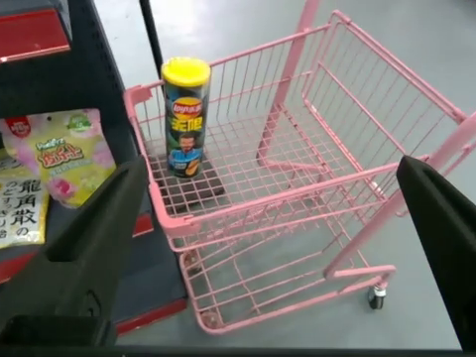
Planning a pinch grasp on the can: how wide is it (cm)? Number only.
5.8
